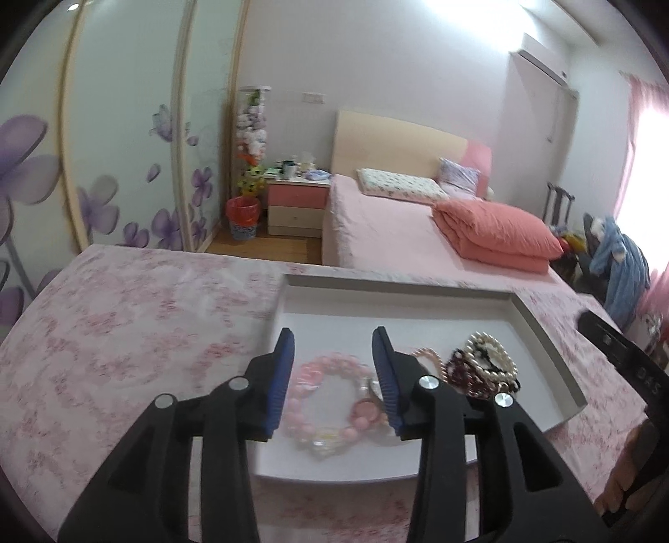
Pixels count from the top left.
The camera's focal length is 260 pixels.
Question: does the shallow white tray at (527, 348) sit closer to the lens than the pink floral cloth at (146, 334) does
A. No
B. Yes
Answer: A. No

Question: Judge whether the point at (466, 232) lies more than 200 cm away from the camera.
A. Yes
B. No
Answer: B. No

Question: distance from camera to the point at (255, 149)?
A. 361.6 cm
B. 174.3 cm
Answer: B. 174.3 cm

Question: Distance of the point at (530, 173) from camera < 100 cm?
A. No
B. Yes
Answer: A. No

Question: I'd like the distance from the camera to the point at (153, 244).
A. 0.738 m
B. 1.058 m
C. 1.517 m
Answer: B. 1.058 m

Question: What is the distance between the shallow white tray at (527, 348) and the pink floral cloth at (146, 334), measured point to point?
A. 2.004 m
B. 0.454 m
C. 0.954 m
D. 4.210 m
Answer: B. 0.454 m

